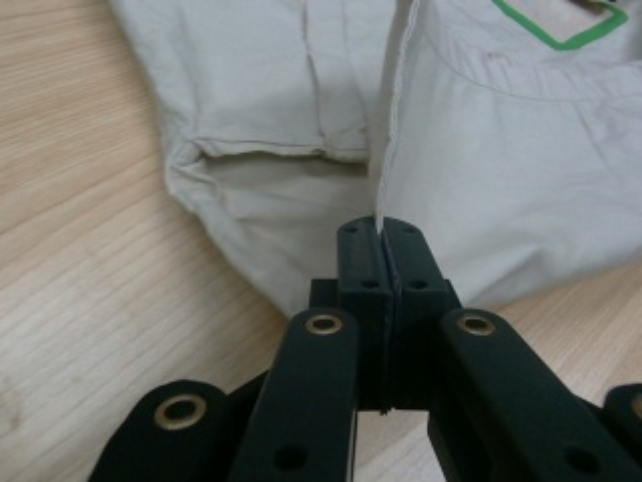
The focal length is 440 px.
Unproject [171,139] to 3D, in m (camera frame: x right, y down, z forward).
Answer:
(-0.054, -0.037, 0.158)

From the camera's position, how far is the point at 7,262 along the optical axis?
5.54 inches

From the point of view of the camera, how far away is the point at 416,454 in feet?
0.435

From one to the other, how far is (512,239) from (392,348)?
10.7 cm

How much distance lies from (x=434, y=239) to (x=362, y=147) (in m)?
0.050

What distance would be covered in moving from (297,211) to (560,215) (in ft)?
0.355

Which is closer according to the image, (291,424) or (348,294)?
(291,424)

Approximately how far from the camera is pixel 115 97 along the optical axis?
18.1 centimetres

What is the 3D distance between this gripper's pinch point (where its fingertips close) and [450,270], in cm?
5.6

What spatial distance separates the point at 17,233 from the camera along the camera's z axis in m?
0.146

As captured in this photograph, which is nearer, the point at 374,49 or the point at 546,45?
the point at 374,49

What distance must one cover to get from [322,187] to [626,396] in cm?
12.8

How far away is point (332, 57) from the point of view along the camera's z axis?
21.0 cm

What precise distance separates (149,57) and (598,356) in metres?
0.207

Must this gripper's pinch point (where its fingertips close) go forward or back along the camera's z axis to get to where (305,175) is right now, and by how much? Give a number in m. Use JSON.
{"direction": "forward", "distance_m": 0.061}

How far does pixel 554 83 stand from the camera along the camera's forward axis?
215 mm

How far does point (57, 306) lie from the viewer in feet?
0.448

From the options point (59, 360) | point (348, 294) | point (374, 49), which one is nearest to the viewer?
point (348, 294)

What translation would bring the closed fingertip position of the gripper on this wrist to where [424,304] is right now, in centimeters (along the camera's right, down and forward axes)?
(0.5, 0.5, -3.2)

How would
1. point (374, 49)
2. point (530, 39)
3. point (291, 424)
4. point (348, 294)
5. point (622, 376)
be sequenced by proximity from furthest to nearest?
point (530, 39)
point (374, 49)
point (622, 376)
point (348, 294)
point (291, 424)

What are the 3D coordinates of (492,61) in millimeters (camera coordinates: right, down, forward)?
(86, -90, 214)

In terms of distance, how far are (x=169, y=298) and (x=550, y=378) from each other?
0.384ft

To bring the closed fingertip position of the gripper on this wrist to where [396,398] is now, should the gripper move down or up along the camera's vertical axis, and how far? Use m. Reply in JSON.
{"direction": "down", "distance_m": 0.023}

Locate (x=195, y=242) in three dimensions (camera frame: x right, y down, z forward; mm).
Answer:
(-44, 0, 155)

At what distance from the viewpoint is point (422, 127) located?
180 mm

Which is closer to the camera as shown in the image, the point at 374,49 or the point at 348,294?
the point at 348,294

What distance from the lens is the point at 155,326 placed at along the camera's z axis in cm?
13.8
